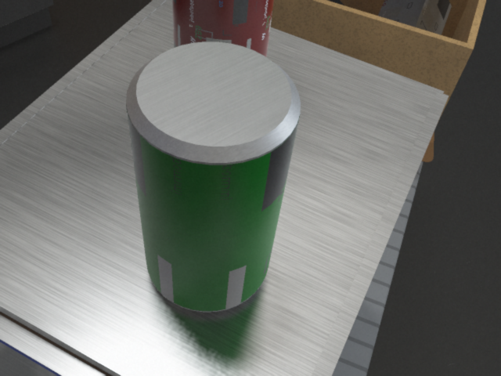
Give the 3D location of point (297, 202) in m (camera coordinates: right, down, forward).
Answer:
(0.028, 0.009, 0.331)

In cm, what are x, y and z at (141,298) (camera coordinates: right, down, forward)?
(-5.6, 5.7, 28.4)

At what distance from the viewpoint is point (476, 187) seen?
2037 millimetres

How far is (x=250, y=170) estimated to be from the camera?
197mm

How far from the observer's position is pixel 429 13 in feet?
2.500

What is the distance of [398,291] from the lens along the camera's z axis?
1.735 metres

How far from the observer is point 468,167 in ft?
6.884

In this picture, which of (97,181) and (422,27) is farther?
(422,27)

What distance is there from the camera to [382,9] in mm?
799

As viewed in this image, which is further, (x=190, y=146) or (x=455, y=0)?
(x=455, y=0)

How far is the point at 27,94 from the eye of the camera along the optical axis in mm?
2151

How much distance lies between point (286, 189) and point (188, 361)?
0.396 ft

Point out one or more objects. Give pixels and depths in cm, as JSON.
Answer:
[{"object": "can", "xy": [210, 168], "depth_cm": 19.1}]

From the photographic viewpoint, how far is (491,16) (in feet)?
9.073

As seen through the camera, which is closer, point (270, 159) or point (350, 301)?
point (270, 159)

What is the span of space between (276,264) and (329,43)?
430mm

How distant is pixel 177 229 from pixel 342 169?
0.157 m

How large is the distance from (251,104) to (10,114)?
2.094 m
